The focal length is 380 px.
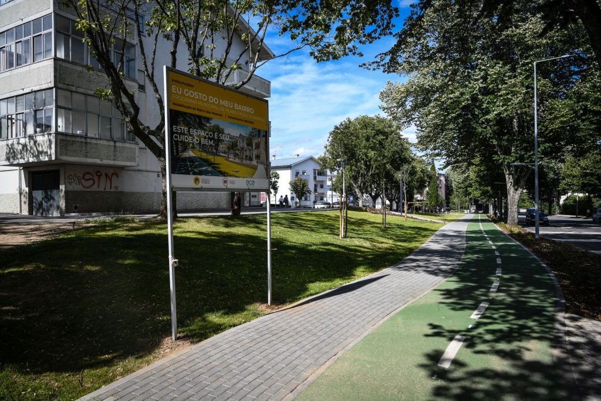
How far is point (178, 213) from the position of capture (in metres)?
23.7

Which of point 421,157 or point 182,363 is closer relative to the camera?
point 182,363

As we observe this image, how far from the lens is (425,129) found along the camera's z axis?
1014 inches

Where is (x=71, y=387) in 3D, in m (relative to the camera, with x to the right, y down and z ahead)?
(-2.34, 1.91, 3.87)

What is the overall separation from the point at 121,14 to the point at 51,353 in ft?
42.7

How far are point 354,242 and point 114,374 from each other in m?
13.1

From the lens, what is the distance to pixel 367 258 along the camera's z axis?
13.4 m

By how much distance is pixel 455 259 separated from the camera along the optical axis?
13.0 m

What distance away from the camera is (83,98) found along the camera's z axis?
20.9 meters

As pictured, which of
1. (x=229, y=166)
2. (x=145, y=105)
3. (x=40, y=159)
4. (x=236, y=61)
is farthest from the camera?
(x=145, y=105)

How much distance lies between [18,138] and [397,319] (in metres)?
22.5

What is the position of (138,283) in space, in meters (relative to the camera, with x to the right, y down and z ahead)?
(-2.91, 1.50, 6.80)

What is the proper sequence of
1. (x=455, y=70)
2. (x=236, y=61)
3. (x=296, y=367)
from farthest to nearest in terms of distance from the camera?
(x=236, y=61) → (x=455, y=70) → (x=296, y=367)

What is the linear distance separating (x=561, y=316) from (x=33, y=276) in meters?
8.83

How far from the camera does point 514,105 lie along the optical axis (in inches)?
844

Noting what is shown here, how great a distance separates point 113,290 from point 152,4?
24.2 metres

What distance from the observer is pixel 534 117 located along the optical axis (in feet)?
75.0

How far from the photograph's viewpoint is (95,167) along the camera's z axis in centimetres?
2295

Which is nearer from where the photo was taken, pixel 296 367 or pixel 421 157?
pixel 296 367

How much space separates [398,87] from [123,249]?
22480mm

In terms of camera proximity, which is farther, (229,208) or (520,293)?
(229,208)

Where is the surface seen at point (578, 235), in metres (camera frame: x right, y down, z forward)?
(18.61, 2.31, 25.31)

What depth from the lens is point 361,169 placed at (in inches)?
1651
